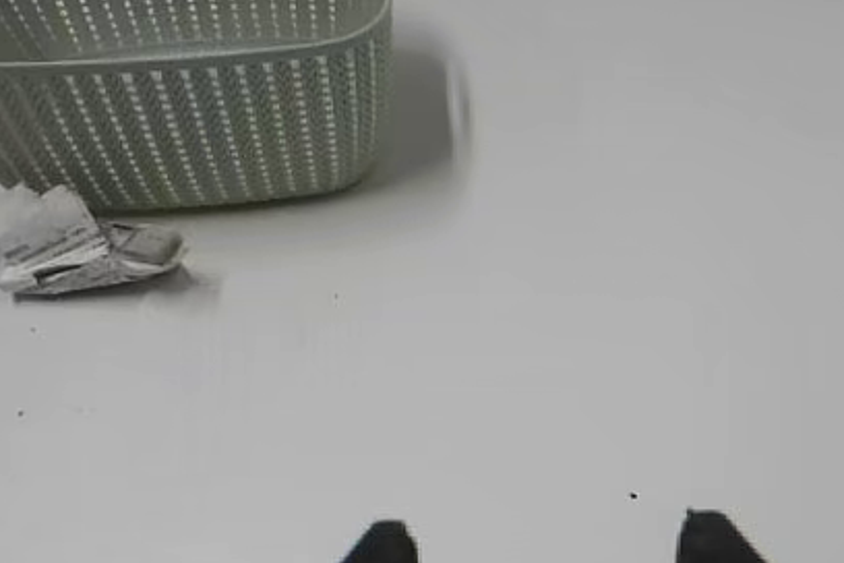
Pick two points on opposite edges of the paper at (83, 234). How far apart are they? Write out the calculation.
True size ≈ 3.7 cm
Opposite edges: (83, 203), (83, 288)
Size in pixels = 288 − 203 = 85 px
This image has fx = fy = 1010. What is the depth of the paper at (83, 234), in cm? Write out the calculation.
Depth = focal length × true size / size in pixels = 1010 × 3.7 / 85 = 44.0 cm
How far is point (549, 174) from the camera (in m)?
0.501
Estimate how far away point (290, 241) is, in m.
0.469
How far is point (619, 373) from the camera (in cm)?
42.4
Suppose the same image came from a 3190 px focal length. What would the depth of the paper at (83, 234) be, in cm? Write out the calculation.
Depth = focal length × true size / size in pixels = 3190 × 3.7 / 85 = 138.9 cm
